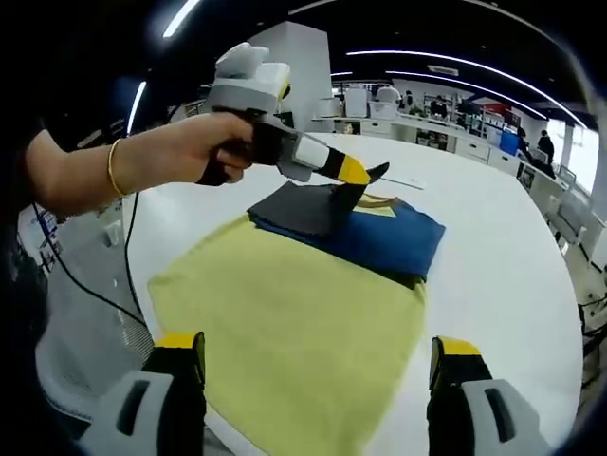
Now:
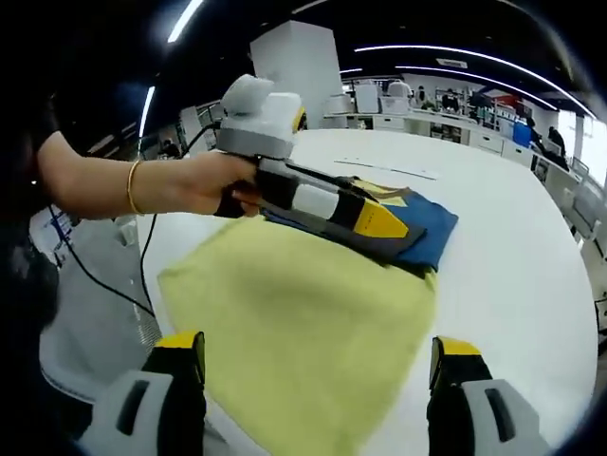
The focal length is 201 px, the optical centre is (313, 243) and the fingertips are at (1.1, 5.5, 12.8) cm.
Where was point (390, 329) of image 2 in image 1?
[383, 336]
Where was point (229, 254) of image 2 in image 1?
[220, 260]
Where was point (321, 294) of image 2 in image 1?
[315, 302]
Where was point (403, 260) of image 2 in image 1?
[393, 270]
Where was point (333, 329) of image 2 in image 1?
[328, 336]
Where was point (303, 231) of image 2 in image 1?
[296, 240]
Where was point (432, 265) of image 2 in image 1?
[421, 276]
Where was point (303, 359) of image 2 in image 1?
[300, 365]
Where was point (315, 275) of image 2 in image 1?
[309, 284]
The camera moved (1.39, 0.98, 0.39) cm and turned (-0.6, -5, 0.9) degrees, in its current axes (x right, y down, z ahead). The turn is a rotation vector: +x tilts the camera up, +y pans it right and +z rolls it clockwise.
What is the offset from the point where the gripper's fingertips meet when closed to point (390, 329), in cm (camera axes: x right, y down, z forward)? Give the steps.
In image 1: (383, 336)
Lens distortion: too large to triangulate
Estimated depth ≈ 16.9 cm
Right of the camera ≈ 7.3 cm
Down from the camera ≈ 8.1 cm
From the fingertips = (right, down, depth) − fingertips = (7.3, 8.1, 16.9) − (1.1, 5.5, 12.8) = (6.2, 2.6, 4.1) cm
Is that point where the fingertips would close? no
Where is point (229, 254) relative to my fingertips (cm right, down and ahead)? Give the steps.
In image 1: (220, 260)
Lens distortion: too large to triangulate
Estimated depth ≈ 29.5 cm
Right of the camera ≈ -13.3 cm
Down from the camera ≈ 1.6 cm
From the fingertips = (right, down, depth) − fingertips = (-13.3, 1.6, 29.5) − (1.1, 5.5, 12.8) = (-14.4, -3.9, 16.7) cm
Is that point where the fingertips would close? no
